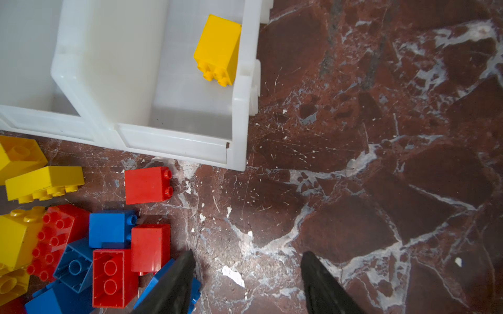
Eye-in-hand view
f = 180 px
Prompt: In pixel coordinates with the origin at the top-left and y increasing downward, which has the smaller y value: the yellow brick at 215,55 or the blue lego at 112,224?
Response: the yellow brick

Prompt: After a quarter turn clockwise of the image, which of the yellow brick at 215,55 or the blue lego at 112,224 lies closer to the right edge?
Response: the yellow brick

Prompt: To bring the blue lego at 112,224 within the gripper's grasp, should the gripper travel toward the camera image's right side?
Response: no

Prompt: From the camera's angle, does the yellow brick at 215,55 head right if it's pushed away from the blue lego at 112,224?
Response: yes

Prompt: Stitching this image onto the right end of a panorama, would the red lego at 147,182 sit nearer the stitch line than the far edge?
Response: yes

